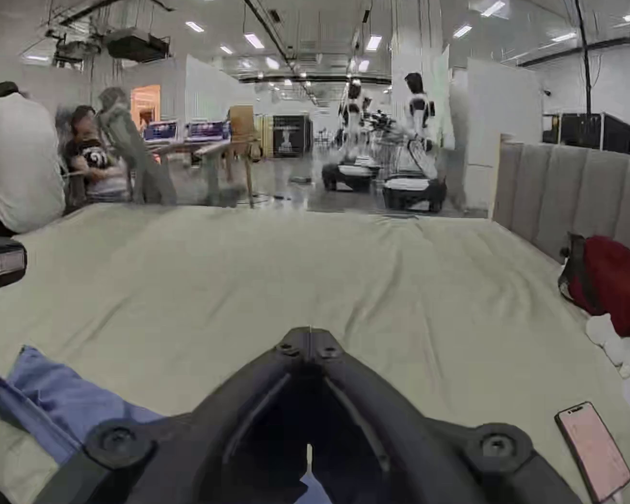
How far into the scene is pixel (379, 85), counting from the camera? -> 6.59 m.
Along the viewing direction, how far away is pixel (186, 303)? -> 0.50 m.
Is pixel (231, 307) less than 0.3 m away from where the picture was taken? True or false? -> False.
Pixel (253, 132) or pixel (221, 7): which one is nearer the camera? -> Pixel (253, 132).
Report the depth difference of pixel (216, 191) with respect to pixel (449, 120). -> -1.76 m.
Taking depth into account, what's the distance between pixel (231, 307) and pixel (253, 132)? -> 1.79 m.
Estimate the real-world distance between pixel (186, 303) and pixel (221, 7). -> 7.81 m.
